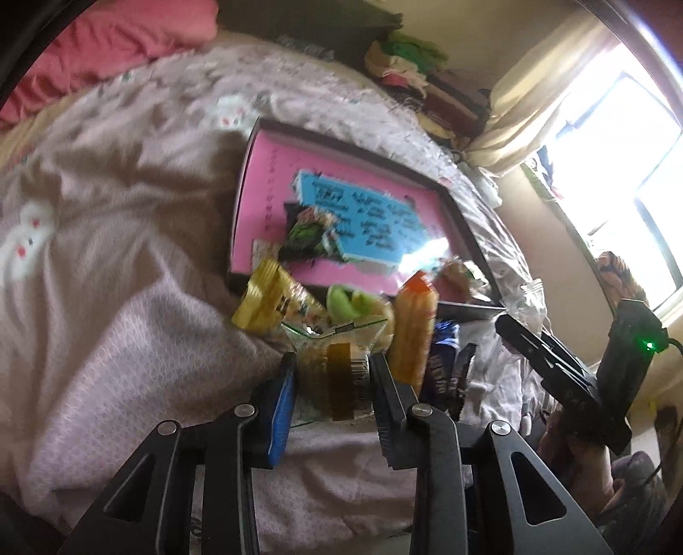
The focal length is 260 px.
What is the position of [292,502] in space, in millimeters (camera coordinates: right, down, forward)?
(-26, 122, 116)

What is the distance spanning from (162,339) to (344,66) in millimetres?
1851

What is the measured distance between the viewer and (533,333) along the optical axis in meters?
0.179

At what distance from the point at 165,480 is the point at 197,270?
131 millimetres

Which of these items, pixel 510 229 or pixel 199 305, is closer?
pixel 199 305

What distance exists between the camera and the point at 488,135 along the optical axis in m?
1.361

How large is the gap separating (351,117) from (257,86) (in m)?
0.226

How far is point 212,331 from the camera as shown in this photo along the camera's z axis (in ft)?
0.416

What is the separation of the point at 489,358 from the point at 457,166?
153.8cm

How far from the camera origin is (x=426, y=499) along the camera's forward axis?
0.142 ft

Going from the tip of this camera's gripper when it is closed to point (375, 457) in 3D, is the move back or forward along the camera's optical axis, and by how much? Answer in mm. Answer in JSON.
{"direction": "forward", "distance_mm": 21}

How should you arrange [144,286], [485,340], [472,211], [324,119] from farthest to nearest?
[472,211]
[324,119]
[485,340]
[144,286]

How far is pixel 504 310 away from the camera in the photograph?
26.9 centimetres

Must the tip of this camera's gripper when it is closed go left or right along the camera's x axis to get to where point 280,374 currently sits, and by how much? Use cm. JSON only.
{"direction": "left", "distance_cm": 2.2}

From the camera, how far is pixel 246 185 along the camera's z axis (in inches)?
8.68

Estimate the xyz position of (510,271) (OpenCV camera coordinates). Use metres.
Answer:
(0.294, -0.035, 0.374)

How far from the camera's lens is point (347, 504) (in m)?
0.127

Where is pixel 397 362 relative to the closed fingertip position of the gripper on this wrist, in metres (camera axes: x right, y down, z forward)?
(0.040, 0.010, 0.033)

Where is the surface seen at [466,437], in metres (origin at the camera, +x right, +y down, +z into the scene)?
(0.040, 0.045, 0.066)

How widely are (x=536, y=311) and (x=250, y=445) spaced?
22.8 centimetres

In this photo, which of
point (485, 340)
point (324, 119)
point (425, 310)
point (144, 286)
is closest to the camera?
point (144, 286)

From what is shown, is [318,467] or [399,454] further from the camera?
[318,467]

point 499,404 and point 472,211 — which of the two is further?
point 472,211

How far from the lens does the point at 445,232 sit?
347 mm

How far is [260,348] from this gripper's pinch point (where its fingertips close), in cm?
4.3

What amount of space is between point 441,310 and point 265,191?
195mm

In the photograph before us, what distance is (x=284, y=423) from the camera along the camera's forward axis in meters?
0.080
